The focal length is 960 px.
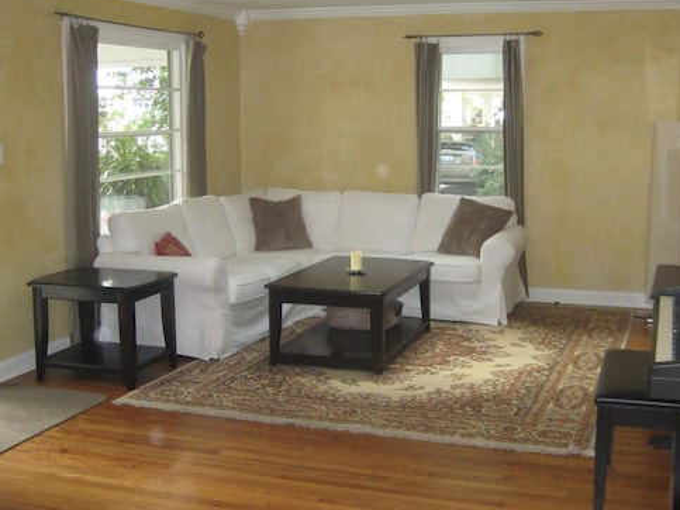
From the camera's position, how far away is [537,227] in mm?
7666

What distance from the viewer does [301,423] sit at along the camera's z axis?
469 cm

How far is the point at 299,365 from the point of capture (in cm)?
565

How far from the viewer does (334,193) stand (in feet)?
25.5

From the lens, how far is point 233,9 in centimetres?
784

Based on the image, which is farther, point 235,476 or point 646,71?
point 646,71

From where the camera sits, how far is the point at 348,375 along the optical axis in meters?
5.51

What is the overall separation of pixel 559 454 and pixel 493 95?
4.01 meters

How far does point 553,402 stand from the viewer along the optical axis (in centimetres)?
500

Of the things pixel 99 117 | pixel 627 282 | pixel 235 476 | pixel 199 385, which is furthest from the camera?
pixel 627 282

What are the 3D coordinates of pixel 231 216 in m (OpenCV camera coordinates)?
(-0.82, -0.29, 7.24)

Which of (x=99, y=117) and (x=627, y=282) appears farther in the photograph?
(x=627, y=282)

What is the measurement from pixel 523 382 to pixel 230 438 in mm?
1772

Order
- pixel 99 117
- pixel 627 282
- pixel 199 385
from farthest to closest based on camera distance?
pixel 627 282, pixel 99 117, pixel 199 385

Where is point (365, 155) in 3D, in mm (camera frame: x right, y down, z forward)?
(213, -832, 8044)

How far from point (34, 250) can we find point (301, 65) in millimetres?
3188

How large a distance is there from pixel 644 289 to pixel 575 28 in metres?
2.08

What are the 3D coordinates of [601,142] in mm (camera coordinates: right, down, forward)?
(2029, -867, 7396)

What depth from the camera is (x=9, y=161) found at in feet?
18.1

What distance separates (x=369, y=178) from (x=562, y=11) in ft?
6.67

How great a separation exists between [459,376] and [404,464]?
53.8 inches

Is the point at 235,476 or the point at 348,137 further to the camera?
the point at 348,137

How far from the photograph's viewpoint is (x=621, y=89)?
23.9 ft
